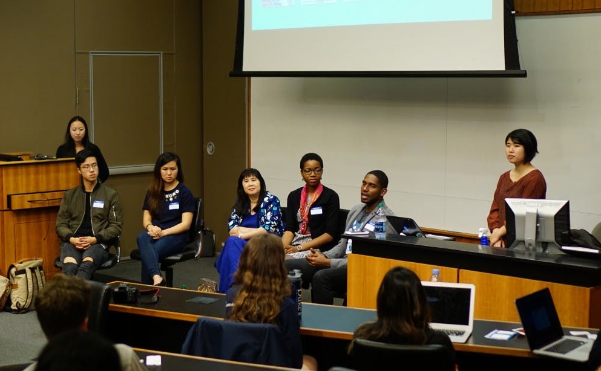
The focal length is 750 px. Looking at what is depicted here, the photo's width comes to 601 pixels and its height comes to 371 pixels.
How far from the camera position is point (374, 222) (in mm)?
5383

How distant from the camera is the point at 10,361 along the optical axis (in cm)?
490

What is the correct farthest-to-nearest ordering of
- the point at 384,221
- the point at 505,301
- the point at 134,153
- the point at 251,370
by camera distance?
the point at 134,153 > the point at 384,221 > the point at 505,301 > the point at 251,370

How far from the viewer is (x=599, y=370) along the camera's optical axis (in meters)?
3.03

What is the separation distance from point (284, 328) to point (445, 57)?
11.1 feet

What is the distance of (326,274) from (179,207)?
5.11 ft

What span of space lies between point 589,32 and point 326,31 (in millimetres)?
2288

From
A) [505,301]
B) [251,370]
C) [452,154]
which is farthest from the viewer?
[452,154]

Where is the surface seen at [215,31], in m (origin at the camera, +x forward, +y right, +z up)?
(8.22, -0.93, 1.68)

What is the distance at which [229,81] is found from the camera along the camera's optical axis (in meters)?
8.16

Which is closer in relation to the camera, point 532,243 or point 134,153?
point 532,243

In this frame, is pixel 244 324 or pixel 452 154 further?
pixel 452 154

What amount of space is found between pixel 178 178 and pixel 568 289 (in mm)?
3354

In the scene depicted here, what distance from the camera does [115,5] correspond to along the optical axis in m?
7.70

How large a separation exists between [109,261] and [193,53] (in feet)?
10.0

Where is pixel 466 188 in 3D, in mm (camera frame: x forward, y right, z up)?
(6262, 1386, -23)

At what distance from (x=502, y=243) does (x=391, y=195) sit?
5.73ft

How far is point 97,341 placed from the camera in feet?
5.76

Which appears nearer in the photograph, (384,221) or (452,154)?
(384,221)

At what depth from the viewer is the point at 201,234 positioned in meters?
6.34

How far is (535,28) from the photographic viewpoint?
581 cm

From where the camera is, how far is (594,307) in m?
4.09

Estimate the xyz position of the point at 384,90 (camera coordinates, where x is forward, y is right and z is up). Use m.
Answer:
(6.77, 0.76, 0.85)
